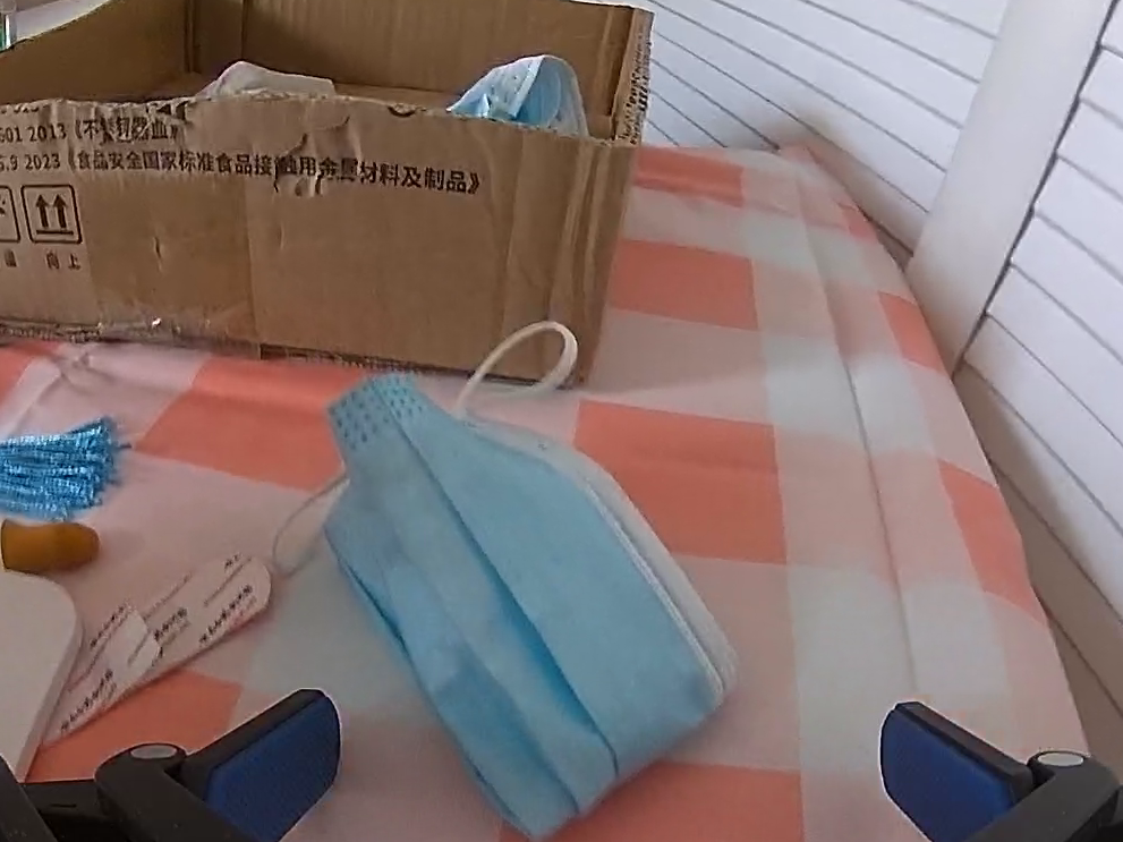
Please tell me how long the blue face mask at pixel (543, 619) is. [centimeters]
Best guess, 8.3 centimeters.
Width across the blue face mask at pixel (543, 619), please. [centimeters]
5.1 centimeters or so.
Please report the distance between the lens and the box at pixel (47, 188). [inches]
Its depth is about 7.4 inches.
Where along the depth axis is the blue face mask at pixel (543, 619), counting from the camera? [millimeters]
139 millimeters.
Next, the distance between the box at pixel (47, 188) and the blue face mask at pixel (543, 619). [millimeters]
Roughly 190 millimeters.
